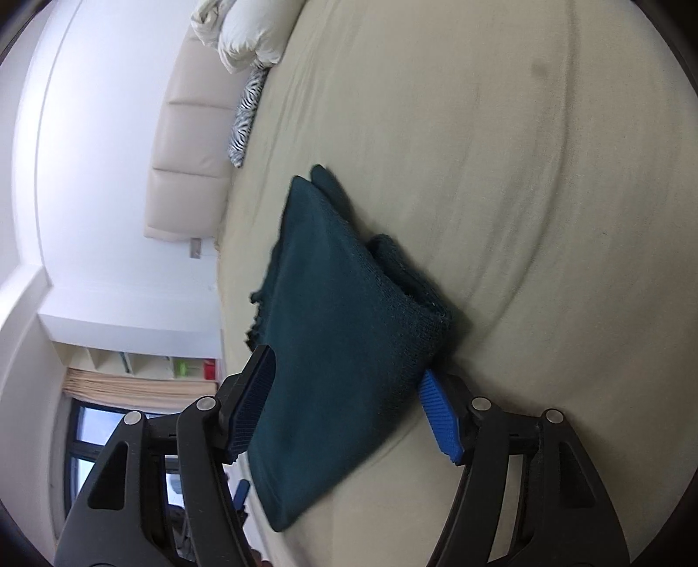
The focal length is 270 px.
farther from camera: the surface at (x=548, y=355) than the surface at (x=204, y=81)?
No
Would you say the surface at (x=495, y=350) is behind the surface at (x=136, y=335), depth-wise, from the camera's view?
No
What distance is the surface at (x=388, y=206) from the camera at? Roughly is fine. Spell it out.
One hundred eighty-four millimetres
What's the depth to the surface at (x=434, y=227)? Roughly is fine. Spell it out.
One hundred forty-six millimetres
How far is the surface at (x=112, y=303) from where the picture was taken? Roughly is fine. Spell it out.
One thousand eight hundred ninety-three millimetres
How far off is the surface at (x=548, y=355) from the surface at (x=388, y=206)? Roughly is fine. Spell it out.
One hundred forty millimetres
